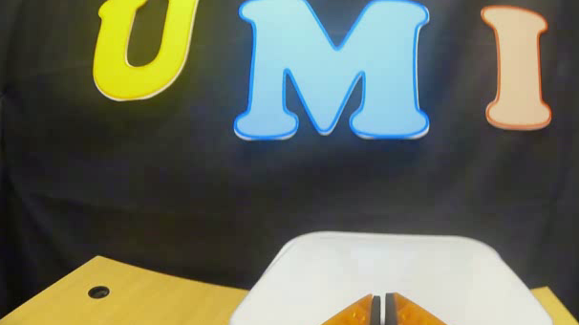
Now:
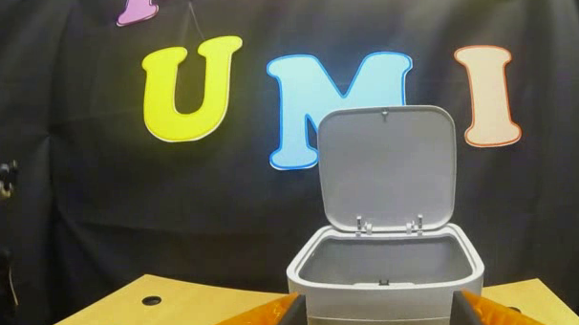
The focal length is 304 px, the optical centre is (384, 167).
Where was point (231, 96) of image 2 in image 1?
[193, 44]
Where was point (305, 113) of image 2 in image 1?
[284, 67]
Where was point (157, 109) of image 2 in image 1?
[107, 61]
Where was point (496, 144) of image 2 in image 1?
[522, 127]
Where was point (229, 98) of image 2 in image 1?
[191, 47]
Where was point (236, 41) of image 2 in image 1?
out of view
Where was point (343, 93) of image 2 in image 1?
[336, 44]
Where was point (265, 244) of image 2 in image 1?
[229, 228]
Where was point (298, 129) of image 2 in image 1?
[273, 87]
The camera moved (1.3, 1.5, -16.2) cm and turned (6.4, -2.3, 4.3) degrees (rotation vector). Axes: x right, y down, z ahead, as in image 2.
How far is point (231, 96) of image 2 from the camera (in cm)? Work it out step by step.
Same point in image 1: (193, 44)
Lens distortion: too large to triangulate
Estimated depth ~ 64.4 cm
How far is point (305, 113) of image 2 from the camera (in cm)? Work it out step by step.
Same point in image 1: (284, 67)
Lens distortion: too large to triangulate
Estimated depth ~ 68.3 cm
